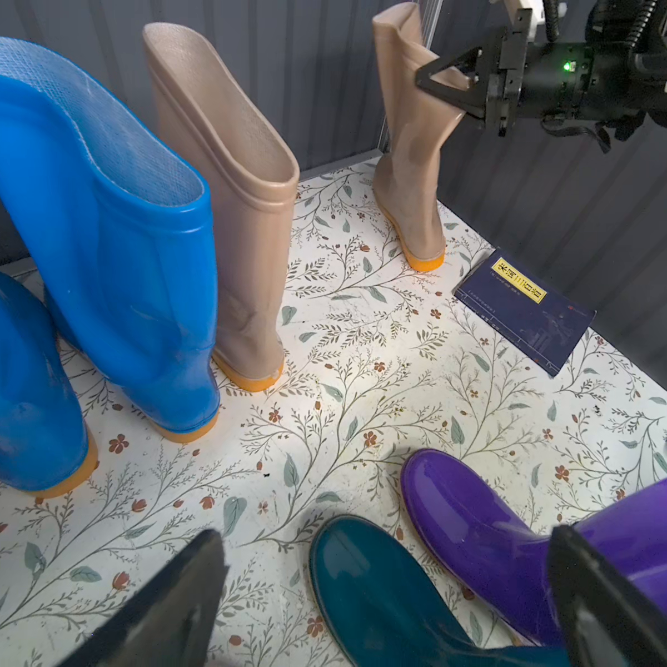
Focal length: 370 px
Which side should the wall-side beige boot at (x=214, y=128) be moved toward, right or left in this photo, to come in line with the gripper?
Right
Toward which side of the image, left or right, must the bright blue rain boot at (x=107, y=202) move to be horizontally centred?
Right
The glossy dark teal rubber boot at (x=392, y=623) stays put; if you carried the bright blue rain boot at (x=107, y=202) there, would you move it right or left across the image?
Right
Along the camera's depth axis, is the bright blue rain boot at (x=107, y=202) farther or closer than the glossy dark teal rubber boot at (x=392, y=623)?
Closer
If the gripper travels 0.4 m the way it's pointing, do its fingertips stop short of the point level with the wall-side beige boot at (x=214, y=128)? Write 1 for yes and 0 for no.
0
